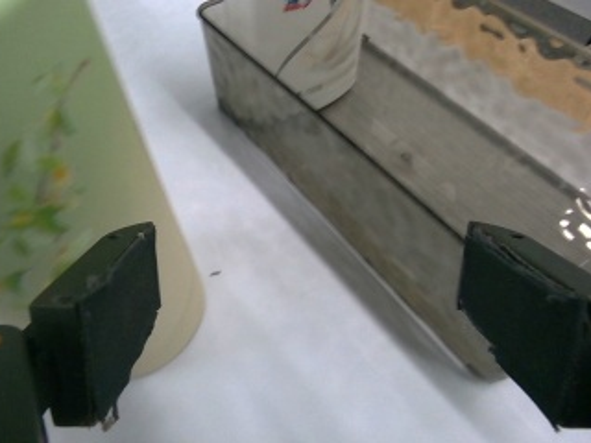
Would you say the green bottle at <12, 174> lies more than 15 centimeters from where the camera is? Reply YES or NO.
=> NO
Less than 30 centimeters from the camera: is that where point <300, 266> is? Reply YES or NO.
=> YES
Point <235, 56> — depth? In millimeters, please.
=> About 229 millimeters.
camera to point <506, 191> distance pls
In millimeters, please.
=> I'd estimate 269 millimeters.
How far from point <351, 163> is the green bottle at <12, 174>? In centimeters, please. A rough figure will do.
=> Best guess: 14 centimeters.
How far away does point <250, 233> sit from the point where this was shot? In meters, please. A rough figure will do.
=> About 0.25 meters.
